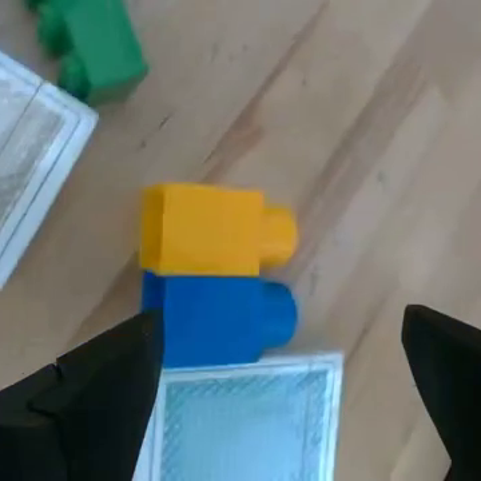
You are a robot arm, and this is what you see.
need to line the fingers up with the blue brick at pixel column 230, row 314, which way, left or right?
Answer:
Left.
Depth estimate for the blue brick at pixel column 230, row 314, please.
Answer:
153 millimetres.
